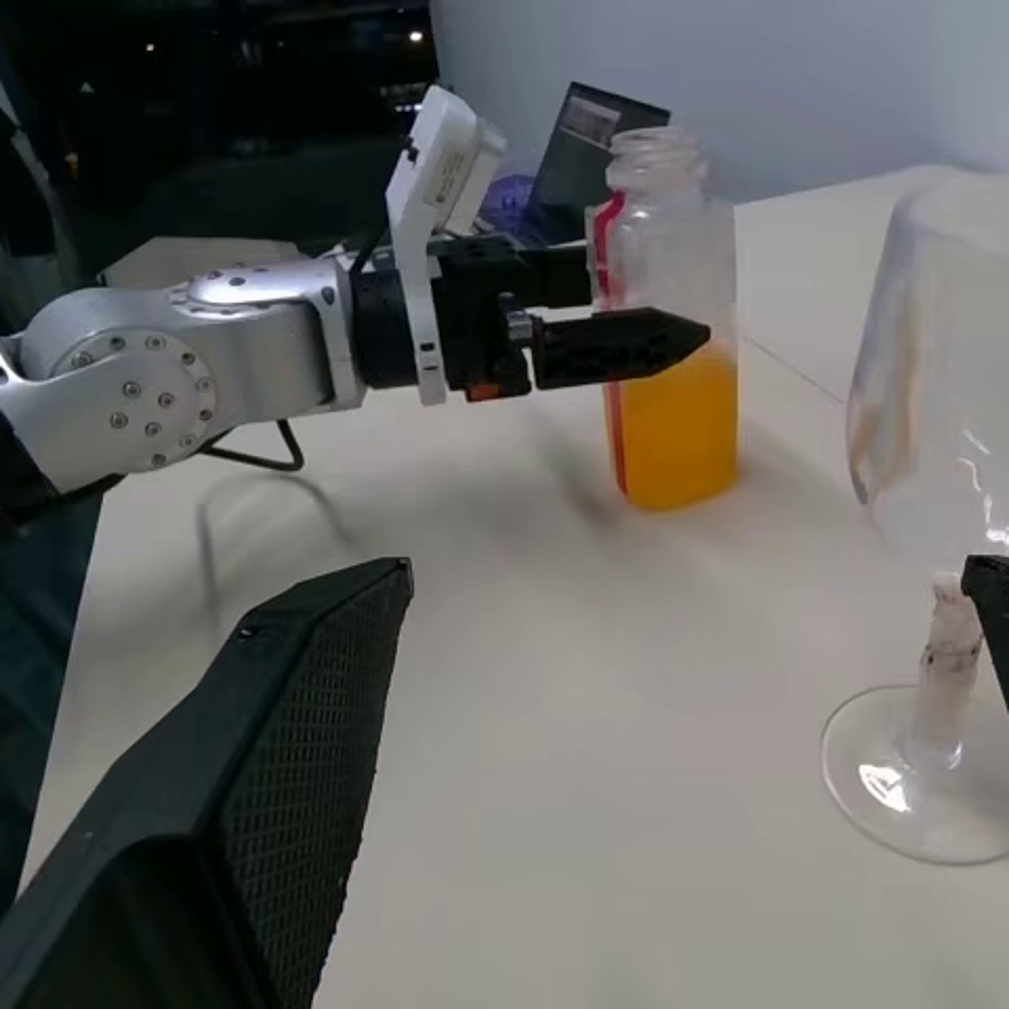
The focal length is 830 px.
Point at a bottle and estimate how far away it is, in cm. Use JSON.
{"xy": [665, 240], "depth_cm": 30.9}
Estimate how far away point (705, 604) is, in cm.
33.0
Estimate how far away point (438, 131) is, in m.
0.285
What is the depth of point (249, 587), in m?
0.351
